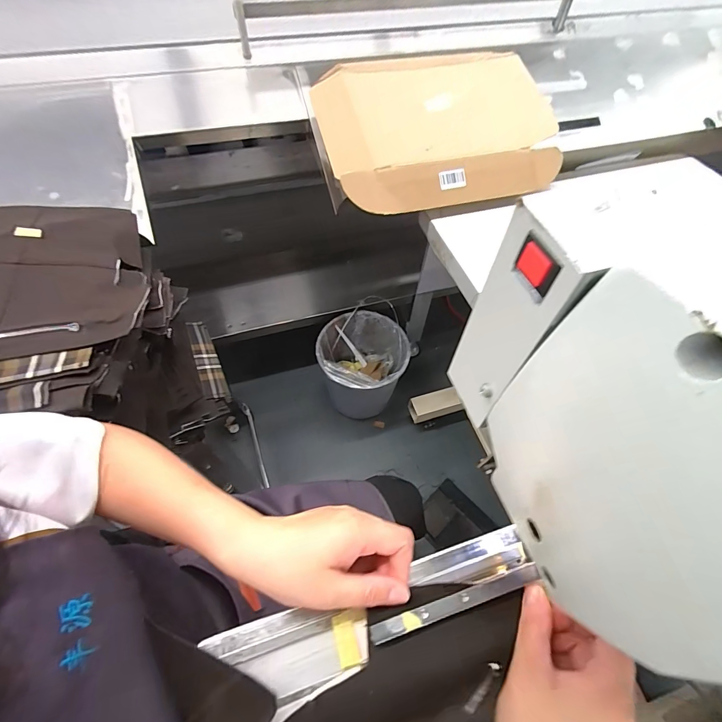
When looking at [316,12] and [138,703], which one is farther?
[316,12]

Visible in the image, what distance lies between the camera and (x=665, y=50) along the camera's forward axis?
100.4 cm

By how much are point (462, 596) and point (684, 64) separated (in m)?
1.529

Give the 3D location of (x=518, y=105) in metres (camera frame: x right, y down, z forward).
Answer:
(0.352, -0.570, 0.845)

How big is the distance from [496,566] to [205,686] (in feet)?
0.704

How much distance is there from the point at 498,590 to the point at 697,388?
0.227m

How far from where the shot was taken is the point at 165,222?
1.383 meters

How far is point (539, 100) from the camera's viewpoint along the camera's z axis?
854 mm

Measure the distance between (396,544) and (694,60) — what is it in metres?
1.536

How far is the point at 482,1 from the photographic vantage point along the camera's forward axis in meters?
0.872

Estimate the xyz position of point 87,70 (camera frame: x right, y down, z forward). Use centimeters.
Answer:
(-56.6, -60.1, 78.4)

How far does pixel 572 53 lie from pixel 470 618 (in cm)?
120.6

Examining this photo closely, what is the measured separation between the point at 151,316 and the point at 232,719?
463 mm

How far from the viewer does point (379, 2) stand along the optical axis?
2.602 ft

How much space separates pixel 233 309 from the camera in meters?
1.127

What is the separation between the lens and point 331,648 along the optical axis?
25.7 cm

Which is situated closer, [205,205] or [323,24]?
[323,24]

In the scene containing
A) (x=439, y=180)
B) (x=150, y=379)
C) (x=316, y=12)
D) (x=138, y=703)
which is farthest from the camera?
(x=316, y=12)

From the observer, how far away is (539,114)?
0.878 m

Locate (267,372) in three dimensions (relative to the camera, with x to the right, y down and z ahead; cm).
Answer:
(-32.2, 3.8, 130.7)

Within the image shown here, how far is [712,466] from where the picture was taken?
0.103 m

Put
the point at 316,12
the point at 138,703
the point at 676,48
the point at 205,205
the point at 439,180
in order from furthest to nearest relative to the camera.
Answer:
the point at 205,205
the point at 676,48
the point at 316,12
the point at 439,180
the point at 138,703
